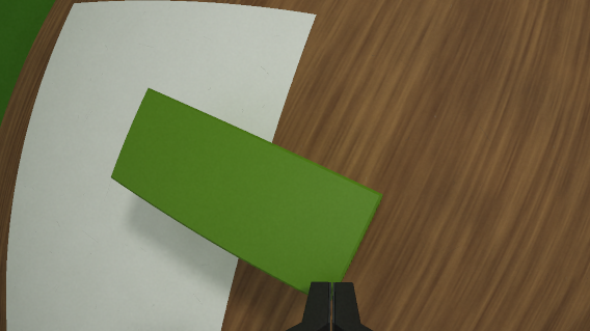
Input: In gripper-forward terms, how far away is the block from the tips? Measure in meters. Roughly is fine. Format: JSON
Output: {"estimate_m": 0.03}
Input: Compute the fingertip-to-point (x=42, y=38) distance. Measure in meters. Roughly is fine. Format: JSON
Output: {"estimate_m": 0.39}
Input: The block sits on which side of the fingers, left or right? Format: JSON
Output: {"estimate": "left"}
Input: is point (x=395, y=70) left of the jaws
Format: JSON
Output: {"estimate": false}
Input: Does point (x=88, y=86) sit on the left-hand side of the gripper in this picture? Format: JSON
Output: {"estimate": true}
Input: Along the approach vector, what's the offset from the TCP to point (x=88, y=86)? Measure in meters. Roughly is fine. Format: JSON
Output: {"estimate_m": 0.15}
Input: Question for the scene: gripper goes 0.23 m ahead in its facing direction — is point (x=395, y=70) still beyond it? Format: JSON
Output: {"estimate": false}
